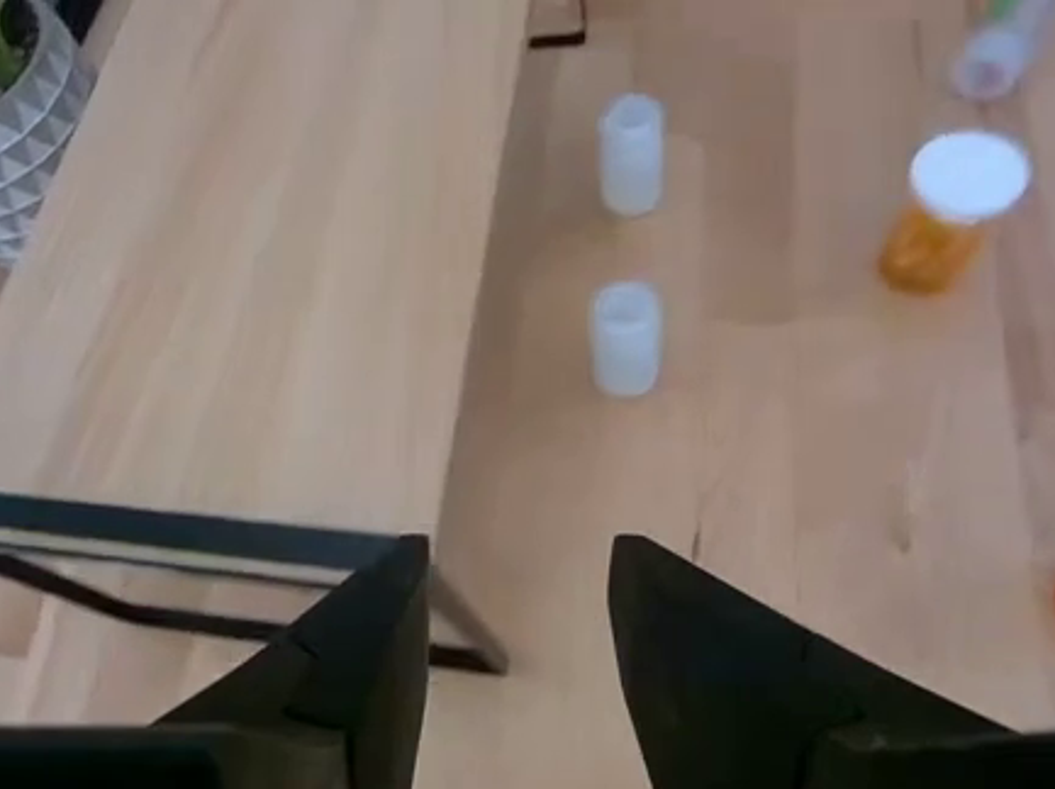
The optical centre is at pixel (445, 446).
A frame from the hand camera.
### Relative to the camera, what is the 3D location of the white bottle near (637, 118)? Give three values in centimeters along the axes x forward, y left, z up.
[39.6, -9.6, 16.5]

